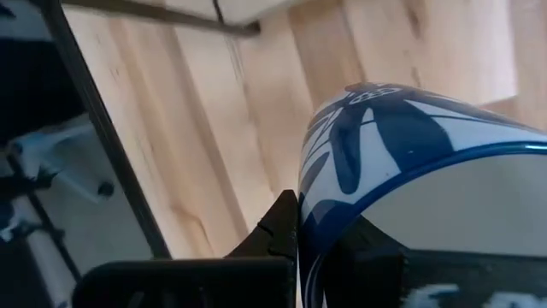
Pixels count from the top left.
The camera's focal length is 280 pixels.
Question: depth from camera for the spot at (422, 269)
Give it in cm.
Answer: about 3.5 centimetres

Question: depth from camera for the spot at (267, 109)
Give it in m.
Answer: about 0.221 metres

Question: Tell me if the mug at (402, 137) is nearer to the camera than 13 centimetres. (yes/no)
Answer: yes

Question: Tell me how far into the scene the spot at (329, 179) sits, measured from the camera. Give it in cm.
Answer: about 7.9 centimetres

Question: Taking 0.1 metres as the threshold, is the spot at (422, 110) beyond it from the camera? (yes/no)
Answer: no

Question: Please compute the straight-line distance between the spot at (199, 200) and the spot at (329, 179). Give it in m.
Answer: about 0.205 metres

